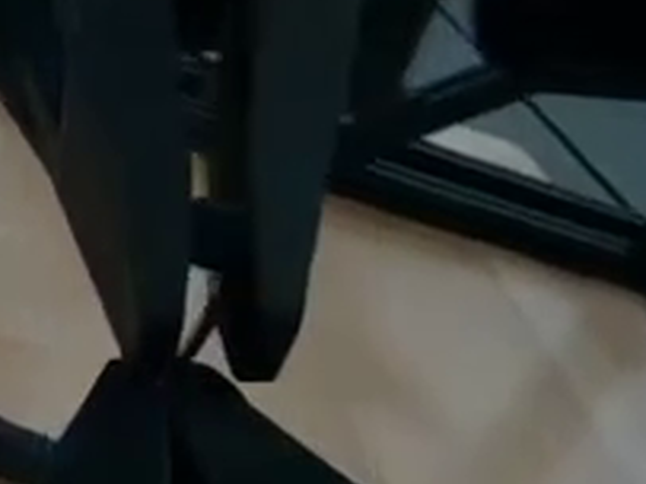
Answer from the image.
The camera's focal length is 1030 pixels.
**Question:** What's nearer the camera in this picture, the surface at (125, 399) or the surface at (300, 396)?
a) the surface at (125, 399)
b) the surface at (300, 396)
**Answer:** a) the surface at (125, 399)

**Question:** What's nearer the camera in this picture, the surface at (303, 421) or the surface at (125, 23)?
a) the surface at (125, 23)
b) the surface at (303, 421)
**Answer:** a) the surface at (125, 23)

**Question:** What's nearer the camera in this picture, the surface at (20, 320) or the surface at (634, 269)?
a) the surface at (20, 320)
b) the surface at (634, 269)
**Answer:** a) the surface at (20, 320)

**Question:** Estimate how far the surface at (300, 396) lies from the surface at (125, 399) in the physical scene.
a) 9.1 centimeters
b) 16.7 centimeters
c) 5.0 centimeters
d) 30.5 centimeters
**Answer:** d) 30.5 centimeters

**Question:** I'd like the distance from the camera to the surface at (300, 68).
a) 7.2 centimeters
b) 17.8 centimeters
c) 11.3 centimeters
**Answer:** c) 11.3 centimeters

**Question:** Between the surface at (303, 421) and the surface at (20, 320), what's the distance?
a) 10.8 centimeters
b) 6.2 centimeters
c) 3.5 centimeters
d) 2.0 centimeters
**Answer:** a) 10.8 centimeters

